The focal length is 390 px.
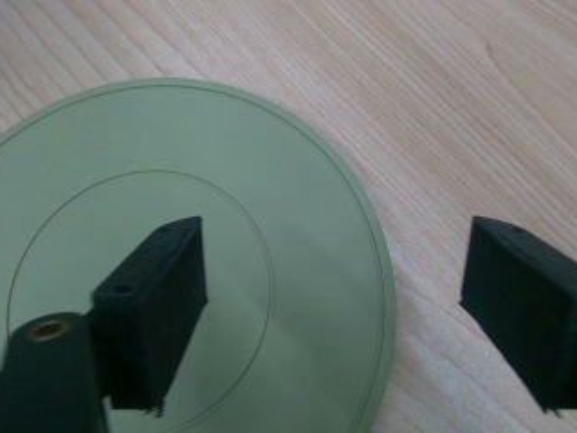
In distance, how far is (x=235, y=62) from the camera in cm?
16.7

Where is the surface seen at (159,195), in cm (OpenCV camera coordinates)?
(-4.4, -0.7, 13.7)

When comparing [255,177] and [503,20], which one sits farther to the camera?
[503,20]

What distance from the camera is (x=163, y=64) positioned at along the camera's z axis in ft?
0.55

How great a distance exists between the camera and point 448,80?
163 millimetres

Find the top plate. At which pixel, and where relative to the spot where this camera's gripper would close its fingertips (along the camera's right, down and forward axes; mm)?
[101, 226], offset (-76, -3, 22)

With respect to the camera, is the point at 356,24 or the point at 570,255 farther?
the point at 356,24

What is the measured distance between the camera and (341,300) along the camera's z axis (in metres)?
0.13

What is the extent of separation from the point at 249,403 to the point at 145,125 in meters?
0.10

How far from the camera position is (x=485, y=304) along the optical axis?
86 mm

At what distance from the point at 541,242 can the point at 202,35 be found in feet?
0.51

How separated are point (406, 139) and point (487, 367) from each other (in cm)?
8.9

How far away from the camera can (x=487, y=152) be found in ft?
0.50

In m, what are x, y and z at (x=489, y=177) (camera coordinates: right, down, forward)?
(0.079, -0.015, 0.151)

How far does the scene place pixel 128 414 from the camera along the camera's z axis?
0.11 metres

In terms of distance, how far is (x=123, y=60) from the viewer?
0.553 ft

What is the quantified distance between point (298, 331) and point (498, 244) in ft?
0.22

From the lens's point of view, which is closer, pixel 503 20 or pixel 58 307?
pixel 58 307
